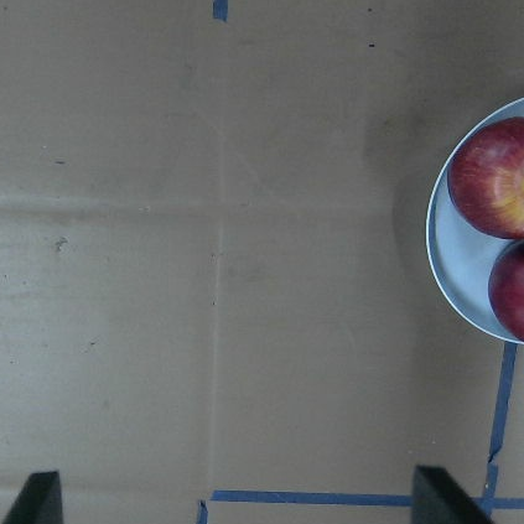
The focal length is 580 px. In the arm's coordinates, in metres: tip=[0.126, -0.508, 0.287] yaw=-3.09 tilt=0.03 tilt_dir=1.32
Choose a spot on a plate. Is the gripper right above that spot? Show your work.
Plate: at (447, 244)
Where the gripper would land: (212, 302)
Offset right in the picture ≈ 0.175 m
Offset up in the picture ≈ 0.042 m
Picture right, in the arm's axes = (cos(yaw), sin(yaw)) = (cos(-3.09), sin(-3.09)) = (-0.999, -0.052)
Picture up, in the arm's axes = (-sin(yaw), cos(yaw)) = (0.052, -0.999)
Move = offset right × picture right + offset up × picture up = 0.175 × (-0.999, -0.052) + 0.042 × (0.052, -0.999) = (-0.173, -0.051) m
Goal = tip + move = (0.126, -0.508) + (-0.173, -0.051) = (-0.047, -0.559) m
Length of the move = √((-0.173)² + (-0.051)²) = 0.180 m
Lined up (within 0.02 m)? 0.180 ≥ 0.02, so no
